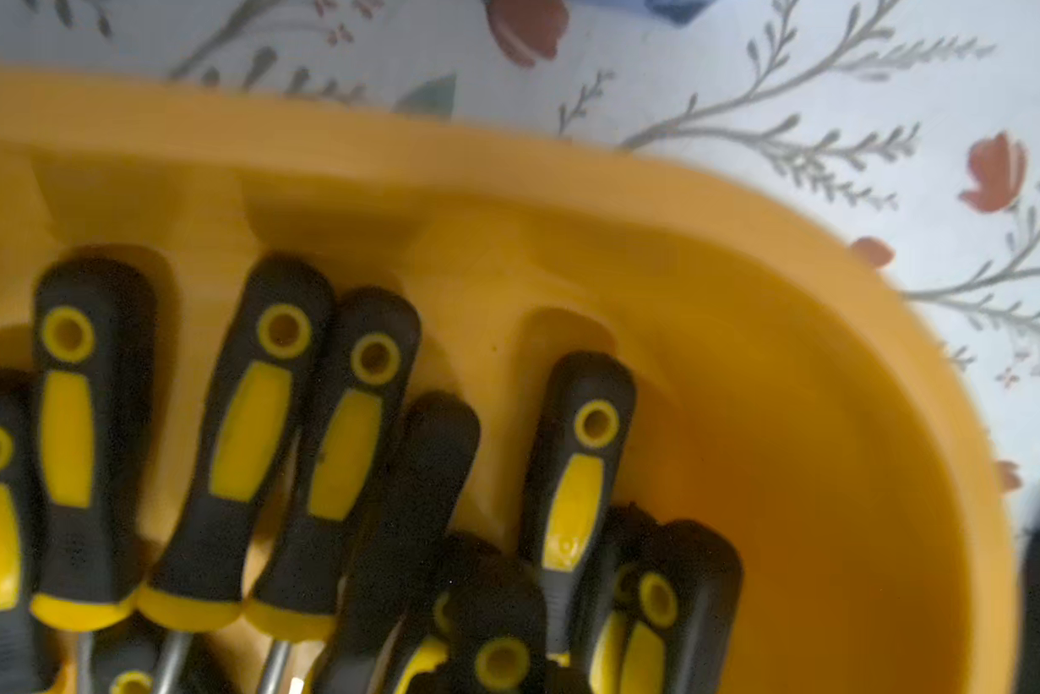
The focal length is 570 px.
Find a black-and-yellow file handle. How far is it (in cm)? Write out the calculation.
Pixel: (93, 297)
Edges: (91, 630), (94, 259)
Size in the image = √((94 − 91)² + (630 − 259)²) = 371 px
Real size ≈ 6.1 cm
Distance from the camera = focal length × real size / size in the image = 570 × 6.1 / 371 = 9.4 cm
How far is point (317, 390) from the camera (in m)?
0.096
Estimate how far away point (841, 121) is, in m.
0.117
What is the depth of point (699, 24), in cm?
11.2
